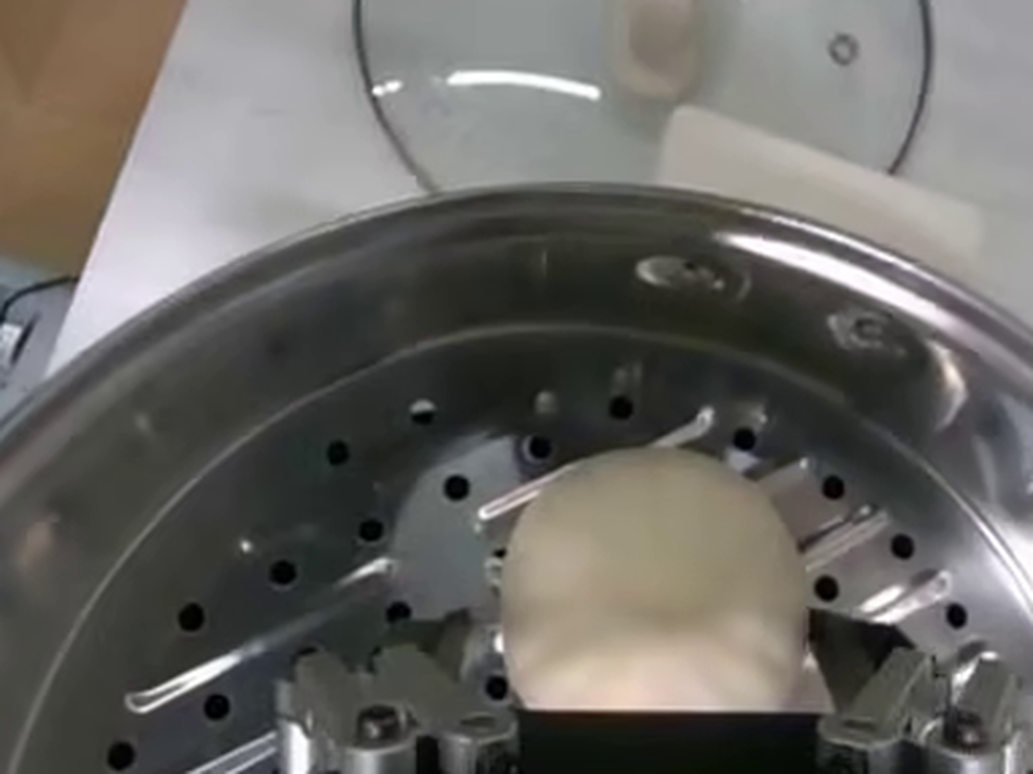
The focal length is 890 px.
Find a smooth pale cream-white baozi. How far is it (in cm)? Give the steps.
Location: (653, 580)
Endpoints: (501, 580), (807, 580)
Size in pixels = 807 - 501 = 306 px
Actual size ~ 8.3 cm
Distance = focal length * actual size / size in pixels = 890 * 8.3 / 306 = 24.1 cm
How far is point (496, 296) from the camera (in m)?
0.227
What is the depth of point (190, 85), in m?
0.421
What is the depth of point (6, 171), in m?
1.168
